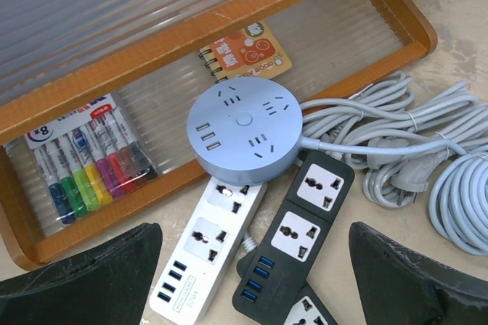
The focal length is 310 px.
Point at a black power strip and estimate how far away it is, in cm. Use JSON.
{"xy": [273, 282], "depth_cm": 26.5}
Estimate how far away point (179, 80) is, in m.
0.357
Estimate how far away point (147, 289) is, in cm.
13.2
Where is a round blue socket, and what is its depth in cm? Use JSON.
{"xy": [245, 114], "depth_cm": 29.3}
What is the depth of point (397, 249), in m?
0.105
